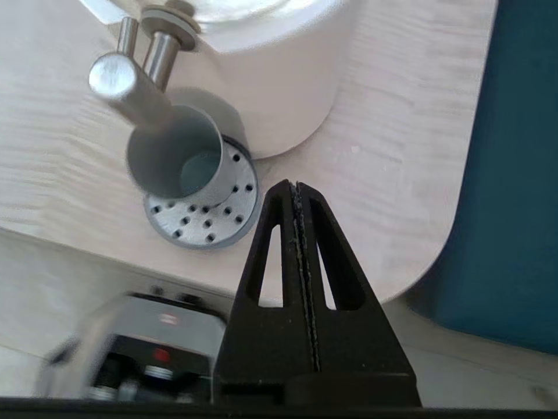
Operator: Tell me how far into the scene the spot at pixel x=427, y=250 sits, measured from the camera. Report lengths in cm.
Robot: 42.4
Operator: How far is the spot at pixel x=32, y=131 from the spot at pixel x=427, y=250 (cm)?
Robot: 49.7
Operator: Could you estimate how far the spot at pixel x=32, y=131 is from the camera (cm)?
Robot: 45.2
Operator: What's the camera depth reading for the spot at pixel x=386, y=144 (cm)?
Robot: 44.1
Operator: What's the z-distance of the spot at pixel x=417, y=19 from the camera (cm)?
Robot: 46.1
